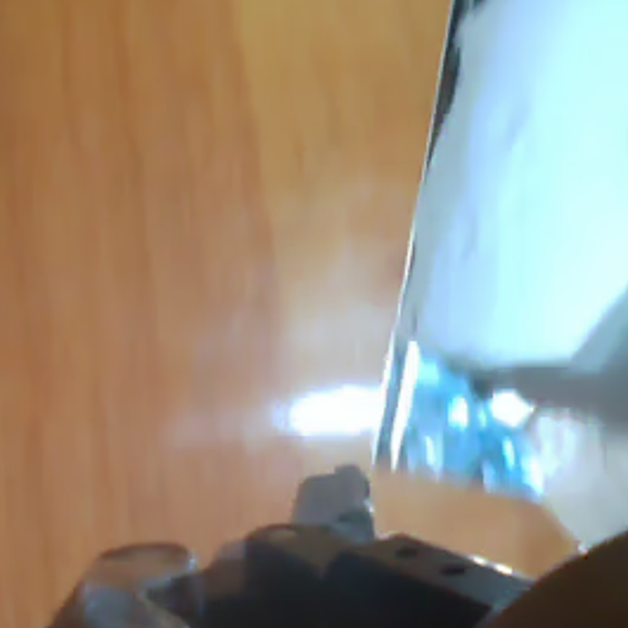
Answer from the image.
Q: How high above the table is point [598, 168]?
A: Its height is 108 millimeters.
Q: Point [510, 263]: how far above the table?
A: Its height is 101 millimeters.
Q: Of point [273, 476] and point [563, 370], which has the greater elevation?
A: Point [563, 370] is higher.
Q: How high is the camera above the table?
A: The camera is at 378 millimeters.
